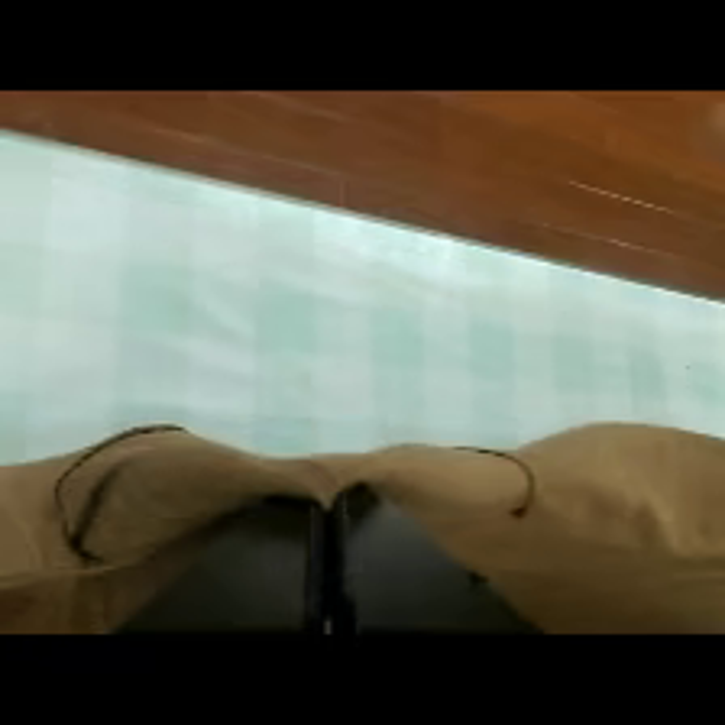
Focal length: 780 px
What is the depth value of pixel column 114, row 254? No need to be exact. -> It's roughly 15in from the lens.
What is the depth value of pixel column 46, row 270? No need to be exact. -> It's roughly 14in from the lens.
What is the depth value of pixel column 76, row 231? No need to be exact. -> It's roughly 15in from the lens.
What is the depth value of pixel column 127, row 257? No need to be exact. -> It's roughly 15in from the lens.
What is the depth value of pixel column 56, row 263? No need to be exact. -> It's roughly 14in from the lens.
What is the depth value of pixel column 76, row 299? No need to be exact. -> It's roughly 14in from the lens.
